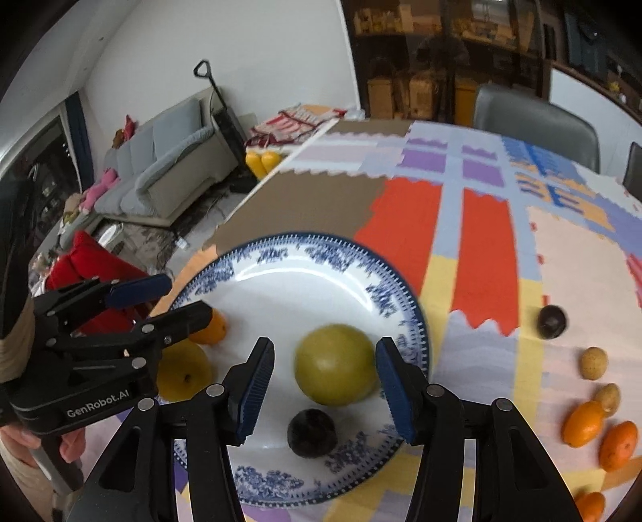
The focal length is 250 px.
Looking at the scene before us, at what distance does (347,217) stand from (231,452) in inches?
9.09

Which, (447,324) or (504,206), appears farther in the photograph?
(504,206)

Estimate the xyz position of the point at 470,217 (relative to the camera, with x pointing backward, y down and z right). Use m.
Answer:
(-0.218, -0.061, 0.150)

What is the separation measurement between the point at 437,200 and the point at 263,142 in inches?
42.74

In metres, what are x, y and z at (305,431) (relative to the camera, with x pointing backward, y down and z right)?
(-0.109, 0.080, -0.010)

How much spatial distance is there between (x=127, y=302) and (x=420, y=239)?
24.6 centimetres

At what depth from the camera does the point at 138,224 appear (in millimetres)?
1948

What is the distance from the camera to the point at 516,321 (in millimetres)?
145

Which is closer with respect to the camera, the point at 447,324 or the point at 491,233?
the point at 447,324

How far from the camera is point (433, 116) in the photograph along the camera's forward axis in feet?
3.00

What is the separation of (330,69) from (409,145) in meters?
1.22

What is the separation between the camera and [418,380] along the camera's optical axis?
7.7 centimetres

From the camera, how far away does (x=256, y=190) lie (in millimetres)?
318

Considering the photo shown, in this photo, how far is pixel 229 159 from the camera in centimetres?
176.5

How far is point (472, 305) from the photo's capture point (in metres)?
0.16

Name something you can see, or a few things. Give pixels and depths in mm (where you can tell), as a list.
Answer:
- dark plum [312, 433]: 109 mm
- round green-yellow fruit [335, 363]: 111 mm
- blue-and-white plate [305, 241]: 218 mm
- yellow fruit [185, 374]: 130 mm
- small orange [213, 329]

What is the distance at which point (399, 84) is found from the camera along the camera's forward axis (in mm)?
856

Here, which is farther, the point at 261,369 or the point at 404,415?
the point at 261,369
